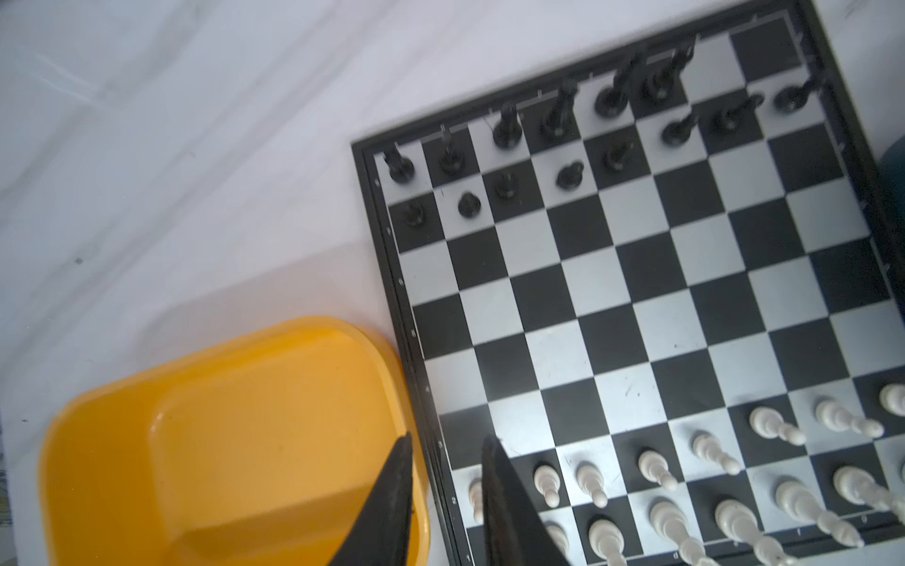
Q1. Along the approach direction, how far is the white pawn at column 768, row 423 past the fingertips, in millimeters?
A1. 66

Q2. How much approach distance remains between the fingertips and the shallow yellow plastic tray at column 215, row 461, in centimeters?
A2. 10.8

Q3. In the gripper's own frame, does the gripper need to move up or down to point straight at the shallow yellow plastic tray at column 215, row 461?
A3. down

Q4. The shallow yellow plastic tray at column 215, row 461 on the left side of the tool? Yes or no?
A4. Yes

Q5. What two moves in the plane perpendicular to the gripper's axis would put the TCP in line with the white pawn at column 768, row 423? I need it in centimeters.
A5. right by 19.0, down by 6.8

